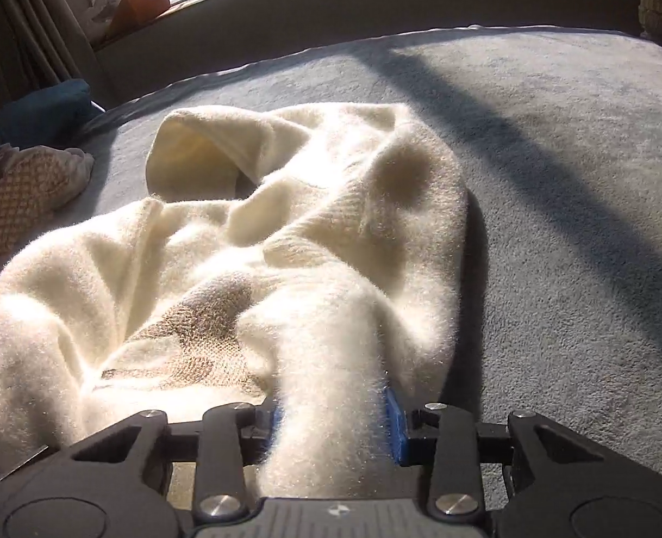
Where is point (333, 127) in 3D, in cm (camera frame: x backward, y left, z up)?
(-38.2, -0.3, 13.9)

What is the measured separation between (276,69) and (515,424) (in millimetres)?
729

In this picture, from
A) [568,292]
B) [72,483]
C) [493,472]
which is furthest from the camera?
[568,292]

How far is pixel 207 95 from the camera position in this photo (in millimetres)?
673

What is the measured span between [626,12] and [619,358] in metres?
1.52

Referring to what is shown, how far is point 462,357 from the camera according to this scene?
220mm

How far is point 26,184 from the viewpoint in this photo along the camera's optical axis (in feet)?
1.40

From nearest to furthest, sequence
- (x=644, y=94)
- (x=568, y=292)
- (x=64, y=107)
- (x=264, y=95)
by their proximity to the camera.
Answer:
(x=568, y=292), (x=644, y=94), (x=264, y=95), (x=64, y=107)

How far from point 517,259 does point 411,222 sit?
8.2cm

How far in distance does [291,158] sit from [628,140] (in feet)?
1.16

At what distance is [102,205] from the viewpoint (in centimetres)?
48.1

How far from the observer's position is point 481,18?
44.85 inches

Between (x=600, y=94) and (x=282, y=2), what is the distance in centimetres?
116.7

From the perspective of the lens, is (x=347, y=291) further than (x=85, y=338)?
No

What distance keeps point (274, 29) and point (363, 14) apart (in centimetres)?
31.2

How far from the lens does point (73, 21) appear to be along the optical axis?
3.713 feet

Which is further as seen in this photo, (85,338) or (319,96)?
(319,96)

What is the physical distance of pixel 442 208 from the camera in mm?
259

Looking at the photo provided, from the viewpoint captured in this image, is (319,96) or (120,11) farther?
(120,11)

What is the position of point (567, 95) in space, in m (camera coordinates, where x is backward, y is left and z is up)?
(-0.401, -0.284, 0.216)

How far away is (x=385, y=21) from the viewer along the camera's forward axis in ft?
3.94

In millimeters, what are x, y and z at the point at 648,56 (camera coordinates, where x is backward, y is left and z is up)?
(-472, -549, 384)

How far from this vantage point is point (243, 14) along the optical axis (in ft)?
3.96
